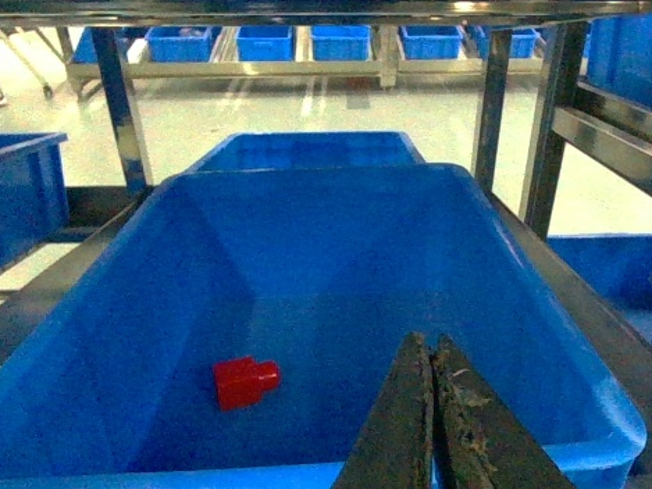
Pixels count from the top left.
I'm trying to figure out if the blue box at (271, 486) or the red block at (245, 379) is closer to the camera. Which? The blue box.
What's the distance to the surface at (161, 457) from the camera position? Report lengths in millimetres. ~469 millimetres.
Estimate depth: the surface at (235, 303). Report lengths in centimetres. ~68.1 centimetres.
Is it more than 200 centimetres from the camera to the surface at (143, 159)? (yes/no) No.
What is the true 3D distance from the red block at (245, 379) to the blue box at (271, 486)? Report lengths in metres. ~0.291 metres.
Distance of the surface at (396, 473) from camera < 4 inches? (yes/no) Yes.
